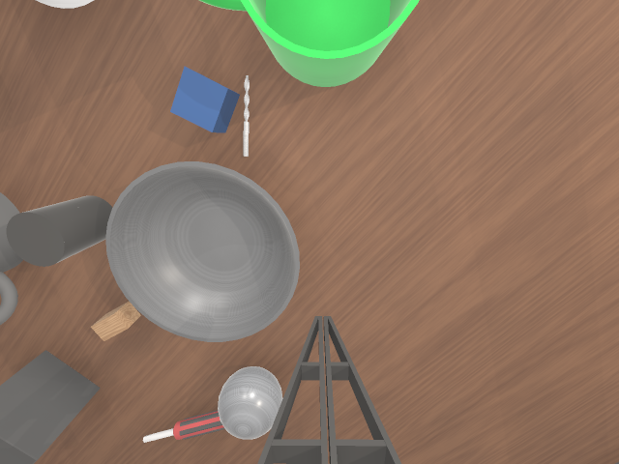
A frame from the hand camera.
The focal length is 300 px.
Measured only along the gripper's pointing direction, how far away from the fingertips is the cube at (204, 101) (cm)? Leave out the unit.
9.0
From the wrist camera view, how far is the cylinder from the fingertips (cm)? Leave out the unit.
18.2
Robot: what's my move to the screwdriver at (191, 427) in my own frame, on all axes (cm)? Leave out the unit. Positive means right and down and forward.
-12.6, 19.9, 8.2
What would it take, sideways and vertically, for the arm to point at the cube at (204, 101) (cm)? Leave out the unit. Positive means right and down.
-7.5, -10.0
To aim at the ball, where should the TCP go, across and up or down (cm)? Leave out the unit. Positive means right and down.
-5.6, 12.5
Need to know: does aligning with the box at (39, 407) require a leftward move of the jaws? Write 1 for yes and 0 for no.
1
is the drill bit at (246, 118) left of the jaws
Write 1 for yes and 0 for no.
1
